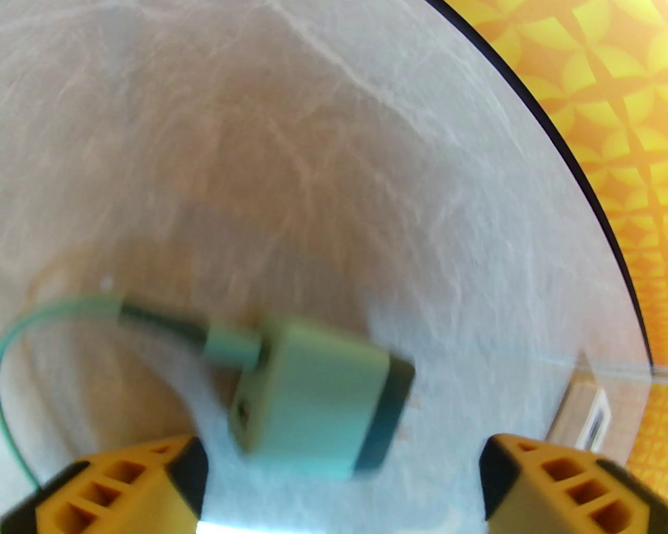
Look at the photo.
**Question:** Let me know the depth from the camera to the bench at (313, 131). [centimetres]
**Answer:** Approx. 11.4 centimeters

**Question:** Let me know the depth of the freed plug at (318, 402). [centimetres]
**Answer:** Approx. 8.7 centimeters

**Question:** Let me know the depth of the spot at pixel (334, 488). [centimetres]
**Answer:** Approx. 12.1 centimeters

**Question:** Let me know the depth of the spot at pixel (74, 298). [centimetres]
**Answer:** Approx. 8.0 centimeters

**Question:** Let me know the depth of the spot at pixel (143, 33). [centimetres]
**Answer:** Approx. 8.3 centimeters

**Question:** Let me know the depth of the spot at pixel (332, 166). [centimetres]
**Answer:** Approx. 11.8 centimeters

